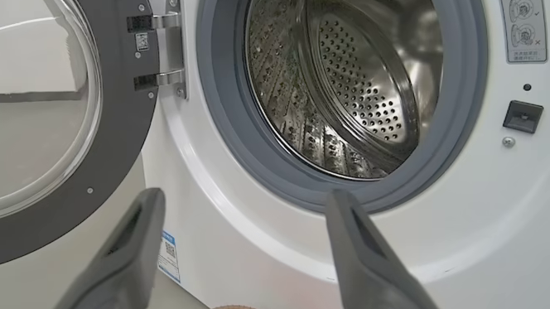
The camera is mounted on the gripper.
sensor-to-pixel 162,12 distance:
50.6cm.
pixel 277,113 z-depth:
62.2cm.
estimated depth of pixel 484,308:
36.9cm.
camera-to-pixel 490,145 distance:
34.0cm.
